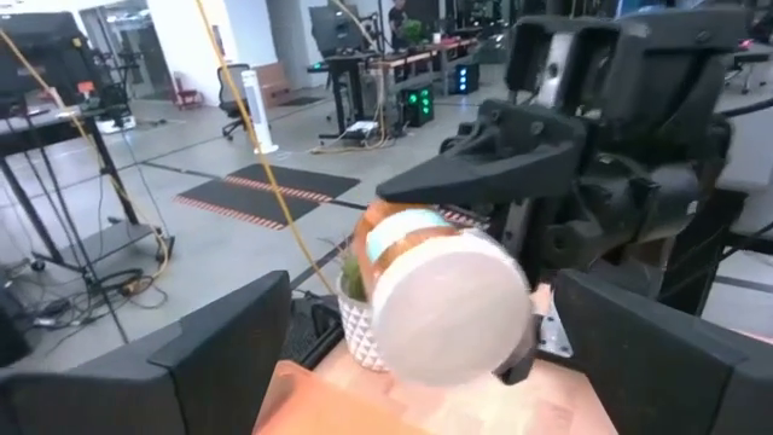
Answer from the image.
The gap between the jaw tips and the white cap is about one centimetre.
